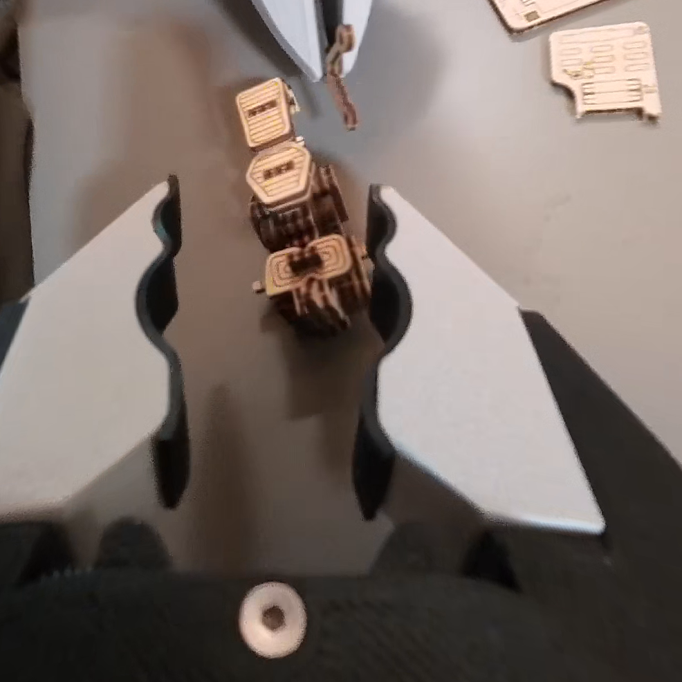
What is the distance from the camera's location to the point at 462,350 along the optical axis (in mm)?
88

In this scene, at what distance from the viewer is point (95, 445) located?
7.0 centimetres

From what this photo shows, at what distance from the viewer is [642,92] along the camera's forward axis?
169mm

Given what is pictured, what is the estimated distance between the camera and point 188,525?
16.7 centimetres

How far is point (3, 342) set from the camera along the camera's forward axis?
80 mm

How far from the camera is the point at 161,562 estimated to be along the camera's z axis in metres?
0.061

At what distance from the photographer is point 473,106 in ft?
0.603

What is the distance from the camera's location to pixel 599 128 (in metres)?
0.172
